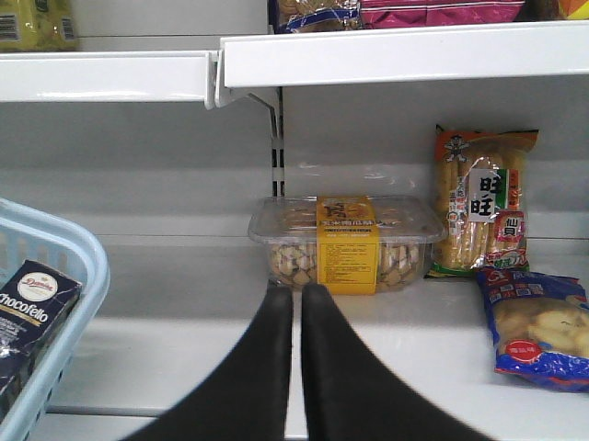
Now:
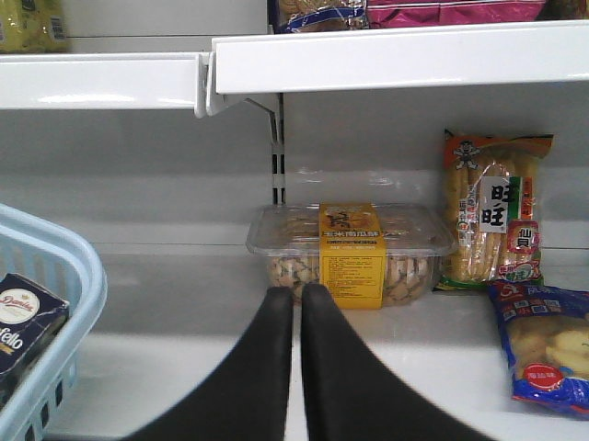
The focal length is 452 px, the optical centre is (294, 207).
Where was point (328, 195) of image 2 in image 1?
[325, 187]
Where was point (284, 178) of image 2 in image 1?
[284, 172]
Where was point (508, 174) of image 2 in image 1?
[495, 166]
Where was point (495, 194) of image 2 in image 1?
[483, 185]
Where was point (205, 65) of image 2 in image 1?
[214, 62]
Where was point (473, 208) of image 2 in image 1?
[462, 199]
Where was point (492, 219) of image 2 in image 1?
[481, 209]
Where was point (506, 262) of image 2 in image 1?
[494, 250]
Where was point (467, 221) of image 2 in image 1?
[457, 212]
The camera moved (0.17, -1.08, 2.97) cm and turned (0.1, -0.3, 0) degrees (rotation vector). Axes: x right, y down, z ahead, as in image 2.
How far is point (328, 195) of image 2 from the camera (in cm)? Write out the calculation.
Same point in image 1: (325, 187)
Lens distortion: small
Without the rotation = (325, 187) rotated by (-0.1, 0.3, 0) degrees = (327, 188)
Shift in y = 188 - 195 = -7 px, too small to triangulate
Estimated depth: about 65.4 cm
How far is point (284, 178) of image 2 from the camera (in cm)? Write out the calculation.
Same point in image 1: (284, 172)
Lens distortion: small
Without the rotation = (284, 172) rotated by (-0.1, 0.3, 0) degrees = (286, 173)
Shift in y = 173 - 178 = -5 px, too small to triangulate
Estimated depth: about 65.2 cm
